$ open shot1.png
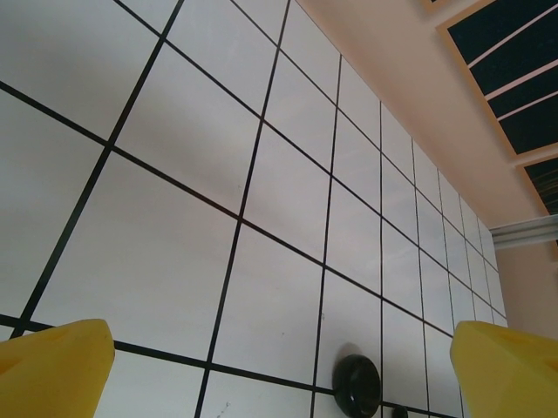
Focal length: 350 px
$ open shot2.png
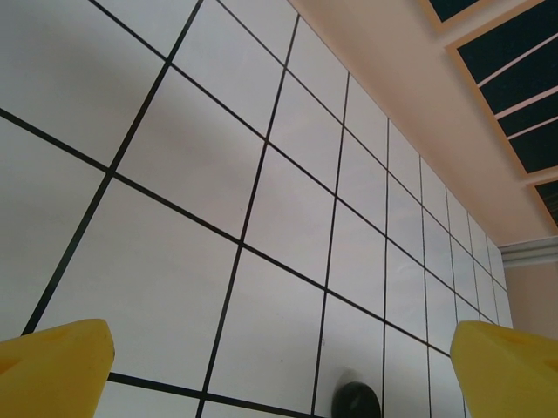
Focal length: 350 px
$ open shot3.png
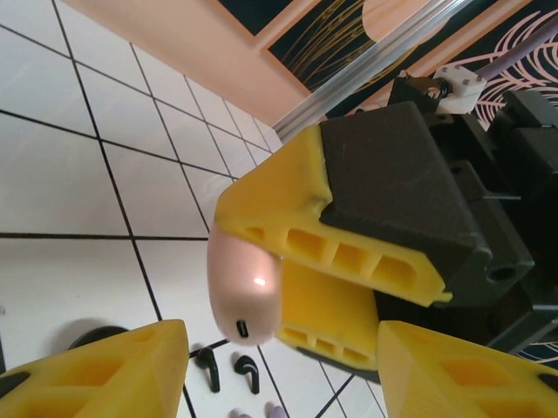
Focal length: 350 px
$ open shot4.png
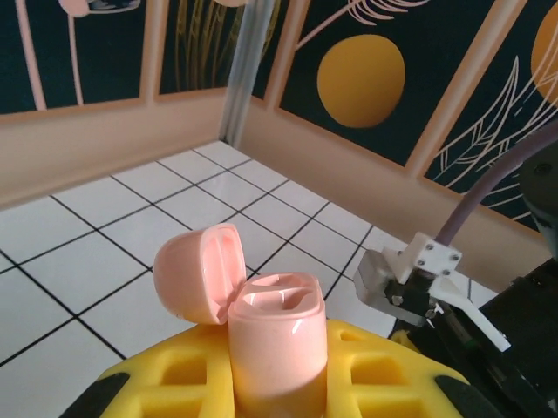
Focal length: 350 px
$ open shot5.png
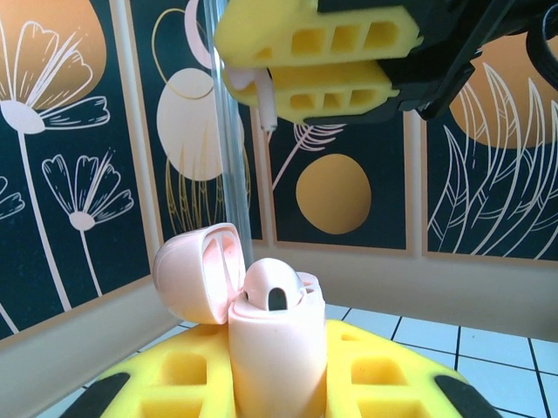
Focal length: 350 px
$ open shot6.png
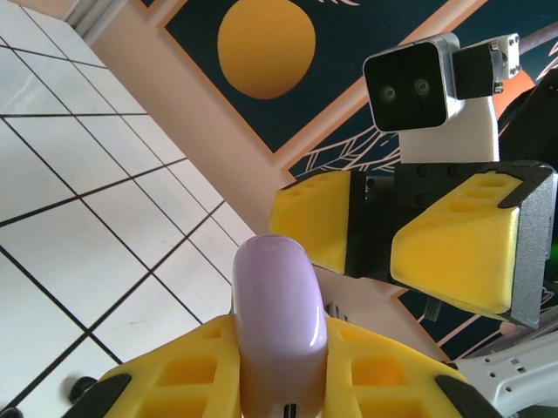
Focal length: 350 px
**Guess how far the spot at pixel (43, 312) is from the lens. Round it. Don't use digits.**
Twenty-three centimetres

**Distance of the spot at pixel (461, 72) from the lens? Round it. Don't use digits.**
Sixteen centimetres

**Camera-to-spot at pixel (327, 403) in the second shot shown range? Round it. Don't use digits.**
Twenty-seven centimetres

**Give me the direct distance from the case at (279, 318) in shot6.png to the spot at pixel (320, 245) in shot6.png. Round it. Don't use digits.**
Eleven centimetres

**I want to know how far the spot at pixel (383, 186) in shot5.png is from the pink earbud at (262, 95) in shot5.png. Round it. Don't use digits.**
Sixty-three centimetres

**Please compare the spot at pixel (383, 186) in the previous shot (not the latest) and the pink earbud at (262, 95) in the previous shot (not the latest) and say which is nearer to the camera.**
The pink earbud at (262, 95) in the previous shot (not the latest)

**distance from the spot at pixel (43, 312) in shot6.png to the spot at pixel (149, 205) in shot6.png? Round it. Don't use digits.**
Twenty centimetres

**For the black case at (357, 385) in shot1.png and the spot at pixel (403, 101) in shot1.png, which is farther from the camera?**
The spot at pixel (403, 101) in shot1.png

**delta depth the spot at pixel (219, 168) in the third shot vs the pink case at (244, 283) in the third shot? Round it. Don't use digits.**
Thirty-six centimetres

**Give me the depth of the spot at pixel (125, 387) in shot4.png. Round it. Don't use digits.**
Six centimetres

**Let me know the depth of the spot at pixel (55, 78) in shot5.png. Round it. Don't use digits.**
Fifty-two centimetres

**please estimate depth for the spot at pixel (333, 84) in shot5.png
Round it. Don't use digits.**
Thirteen centimetres

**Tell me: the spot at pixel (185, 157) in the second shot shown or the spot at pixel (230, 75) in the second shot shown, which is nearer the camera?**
The spot at pixel (185, 157) in the second shot shown

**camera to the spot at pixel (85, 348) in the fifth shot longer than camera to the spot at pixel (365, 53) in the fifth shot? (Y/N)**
Y

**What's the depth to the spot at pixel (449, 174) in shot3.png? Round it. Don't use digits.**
Nine centimetres

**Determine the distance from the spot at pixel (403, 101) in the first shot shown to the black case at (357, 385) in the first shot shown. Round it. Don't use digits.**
Forty-three centimetres

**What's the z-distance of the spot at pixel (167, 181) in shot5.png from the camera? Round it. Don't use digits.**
Seventy-one centimetres

